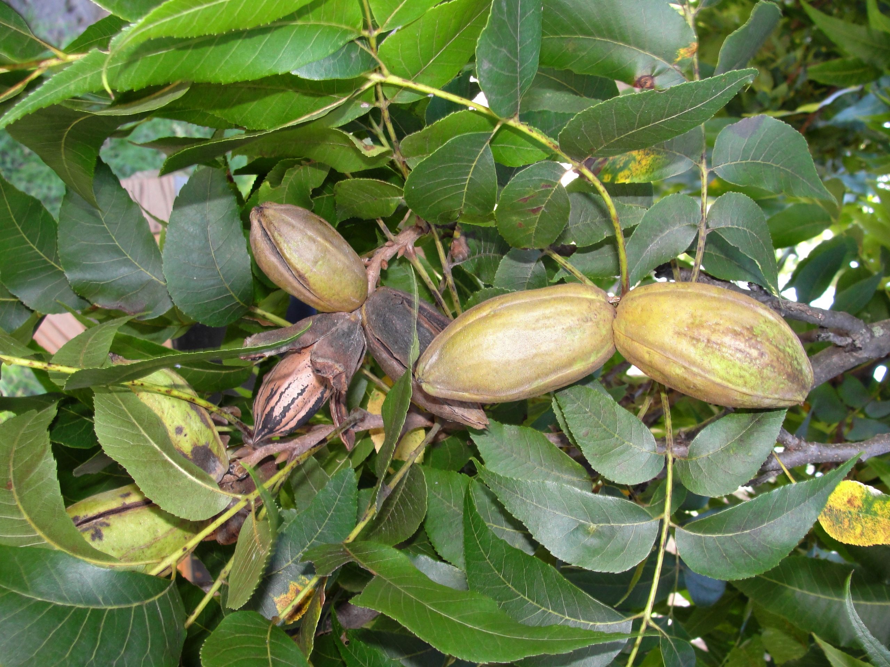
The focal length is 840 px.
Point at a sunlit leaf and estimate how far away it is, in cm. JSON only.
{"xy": [755, 528], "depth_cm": 19.7}
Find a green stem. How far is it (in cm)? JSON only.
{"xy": [539, 140], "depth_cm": 19.7}
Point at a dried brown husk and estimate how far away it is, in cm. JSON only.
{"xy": [397, 348], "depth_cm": 20.9}
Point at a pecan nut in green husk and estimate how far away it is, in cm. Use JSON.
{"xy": [520, 344], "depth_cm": 18.9}
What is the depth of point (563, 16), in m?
0.203
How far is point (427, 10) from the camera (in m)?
0.190
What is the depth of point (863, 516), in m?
0.206
